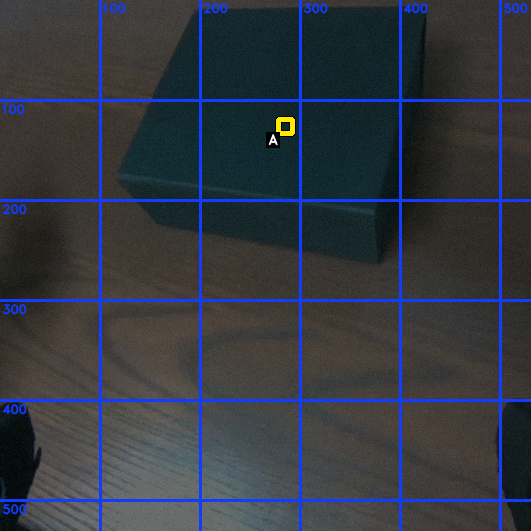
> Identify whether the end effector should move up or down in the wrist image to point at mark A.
up
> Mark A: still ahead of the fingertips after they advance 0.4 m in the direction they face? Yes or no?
no
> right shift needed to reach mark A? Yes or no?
yes
